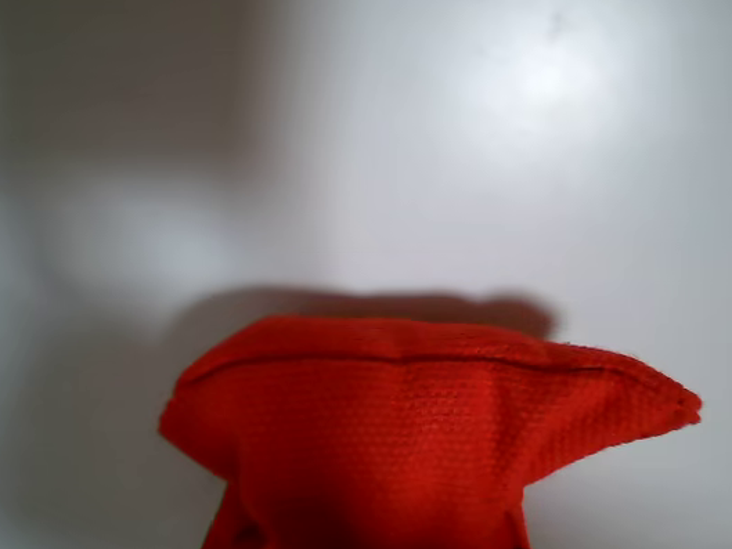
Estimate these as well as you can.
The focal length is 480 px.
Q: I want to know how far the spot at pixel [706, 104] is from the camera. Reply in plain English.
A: Looks like 8.9 centimetres.
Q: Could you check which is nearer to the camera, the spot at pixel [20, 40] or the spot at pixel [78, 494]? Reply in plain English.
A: The spot at pixel [20, 40], it seems.
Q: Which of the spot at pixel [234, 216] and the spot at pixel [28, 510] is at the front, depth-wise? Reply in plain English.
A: I'd say the spot at pixel [234, 216].
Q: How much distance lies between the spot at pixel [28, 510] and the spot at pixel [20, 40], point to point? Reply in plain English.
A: Straight line: 12.4 centimetres.
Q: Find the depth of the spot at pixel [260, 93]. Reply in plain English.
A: Close to 8.9 centimetres.
